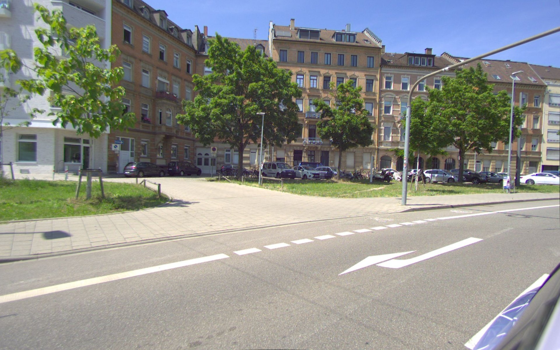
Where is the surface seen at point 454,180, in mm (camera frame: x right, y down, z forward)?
(18368, 826, 29791)

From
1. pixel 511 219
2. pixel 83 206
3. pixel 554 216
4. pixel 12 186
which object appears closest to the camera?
pixel 83 206

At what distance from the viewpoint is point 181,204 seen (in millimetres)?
10350

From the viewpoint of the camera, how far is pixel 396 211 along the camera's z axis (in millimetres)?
11221

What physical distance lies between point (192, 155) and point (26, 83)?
3126 cm

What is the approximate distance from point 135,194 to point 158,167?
1761 cm

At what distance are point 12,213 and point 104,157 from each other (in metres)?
22.1

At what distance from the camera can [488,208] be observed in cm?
1285

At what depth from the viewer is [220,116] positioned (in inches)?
818

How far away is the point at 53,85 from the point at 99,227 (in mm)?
4783

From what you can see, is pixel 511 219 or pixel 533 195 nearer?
pixel 511 219

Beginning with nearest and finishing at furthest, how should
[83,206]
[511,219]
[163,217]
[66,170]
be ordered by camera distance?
[163,217] < [83,206] < [511,219] < [66,170]

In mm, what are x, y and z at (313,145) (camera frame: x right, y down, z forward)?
(5258, -3625, 41414)

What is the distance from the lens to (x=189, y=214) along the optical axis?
861 centimetres

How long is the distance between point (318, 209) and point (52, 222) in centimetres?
768

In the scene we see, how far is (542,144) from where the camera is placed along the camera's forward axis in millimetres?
45130

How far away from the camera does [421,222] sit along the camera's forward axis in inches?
341

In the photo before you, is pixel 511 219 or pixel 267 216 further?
pixel 511 219

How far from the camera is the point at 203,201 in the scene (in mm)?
11346

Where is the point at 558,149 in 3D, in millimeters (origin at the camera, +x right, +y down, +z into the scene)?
(44469, -3339, 45543)

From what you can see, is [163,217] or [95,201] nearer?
[163,217]

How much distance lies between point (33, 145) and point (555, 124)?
6870 cm

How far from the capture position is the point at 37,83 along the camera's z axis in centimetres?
858
